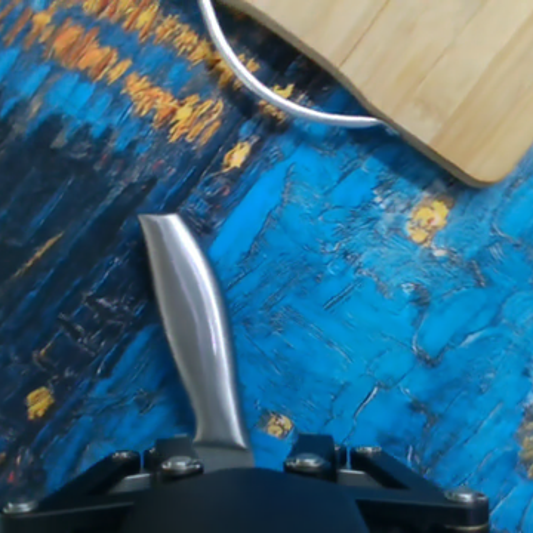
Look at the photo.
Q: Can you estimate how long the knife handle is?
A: ~11.2 centimetres
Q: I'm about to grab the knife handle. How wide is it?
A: ~2.9 centimetres
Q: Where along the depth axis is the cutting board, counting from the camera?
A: ~31.2 centimetres
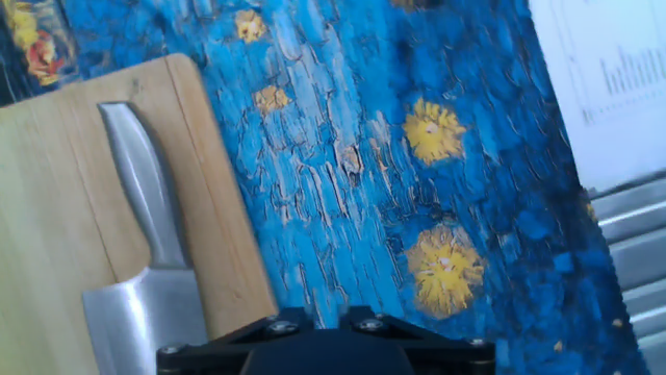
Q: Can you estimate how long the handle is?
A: ~11.4 centimetres
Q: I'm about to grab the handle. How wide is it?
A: ~3.0 centimetres
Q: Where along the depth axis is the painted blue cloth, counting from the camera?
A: ~34.3 centimetres
